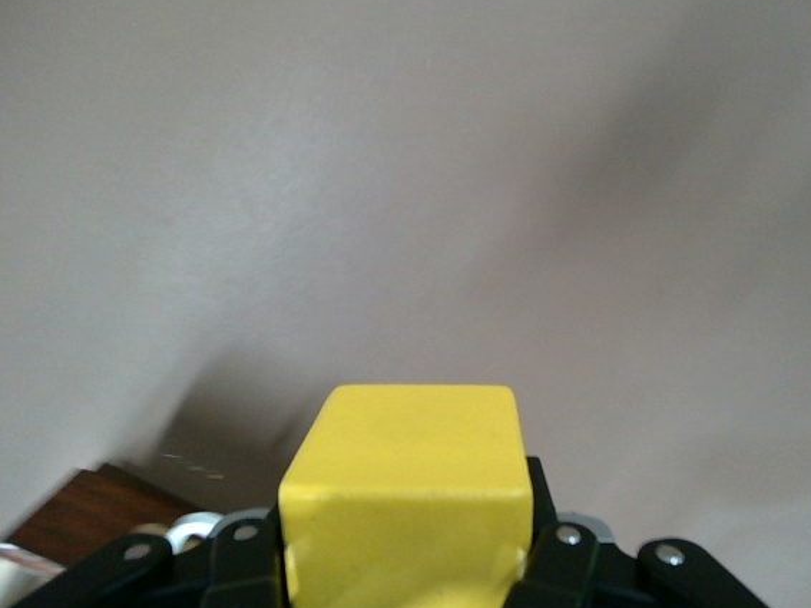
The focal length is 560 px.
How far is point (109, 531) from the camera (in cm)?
35.4
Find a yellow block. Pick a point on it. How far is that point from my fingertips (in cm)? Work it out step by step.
Where the fingertips would meet: at (425, 486), depth ≈ 16.4 cm
Yellow block: at (406, 489), depth ≈ 11.5 cm
Ahead = object depth − fingertip depth = 11.5 − 16.4 = -4.9 cm
Right of the fingertips ≈ -0.1 cm
Down from the fingertips ≈ -1.7 cm
Total distance = √(ahead² + right² + down²) = √((-4.9)² + (-0.1)² + (-1.7)²) = 5.2 cm
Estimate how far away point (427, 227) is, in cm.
47.3
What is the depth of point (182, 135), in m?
0.445
